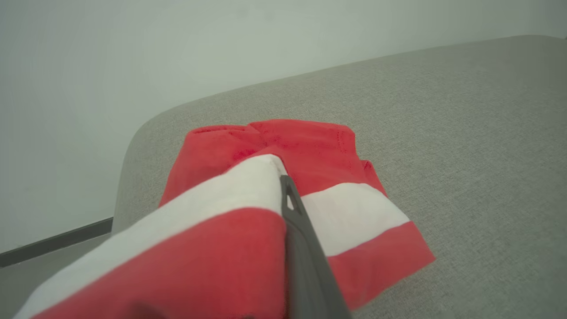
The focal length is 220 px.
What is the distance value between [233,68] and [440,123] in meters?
0.326

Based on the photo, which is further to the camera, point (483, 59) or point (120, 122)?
point (120, 122)

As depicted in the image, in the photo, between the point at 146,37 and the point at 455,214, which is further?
the point at 146,37

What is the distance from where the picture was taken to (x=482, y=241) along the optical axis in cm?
14.6

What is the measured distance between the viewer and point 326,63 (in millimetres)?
427

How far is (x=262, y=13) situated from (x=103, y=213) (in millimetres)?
574

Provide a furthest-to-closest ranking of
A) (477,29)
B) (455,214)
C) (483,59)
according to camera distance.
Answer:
1. (477,29)
2. (483,59)
3. (455,214)

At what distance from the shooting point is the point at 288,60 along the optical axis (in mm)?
399

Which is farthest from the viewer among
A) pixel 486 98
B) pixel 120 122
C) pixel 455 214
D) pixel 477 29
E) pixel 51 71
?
pixel 477 29

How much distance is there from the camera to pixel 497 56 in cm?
33.8

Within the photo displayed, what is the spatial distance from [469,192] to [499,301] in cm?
8.2

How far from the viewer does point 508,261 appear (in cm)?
13.7

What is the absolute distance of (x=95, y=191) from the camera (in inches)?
18.50

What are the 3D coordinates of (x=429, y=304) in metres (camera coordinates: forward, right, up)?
(0.125, 0.085, -0.076)

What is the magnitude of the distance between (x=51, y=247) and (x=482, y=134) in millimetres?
891

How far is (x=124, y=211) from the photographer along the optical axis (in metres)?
0.204

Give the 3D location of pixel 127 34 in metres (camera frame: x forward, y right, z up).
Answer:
(0.295, -0.222, 0.200)

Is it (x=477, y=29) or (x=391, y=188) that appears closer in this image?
(x=391, y=188)

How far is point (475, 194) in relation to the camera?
0.170m

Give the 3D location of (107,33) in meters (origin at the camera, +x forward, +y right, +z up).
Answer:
(0.286, -0.246, 0.197)

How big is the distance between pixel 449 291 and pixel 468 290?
0.041ft

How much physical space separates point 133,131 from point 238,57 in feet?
0.790

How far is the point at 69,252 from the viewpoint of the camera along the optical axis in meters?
0.520
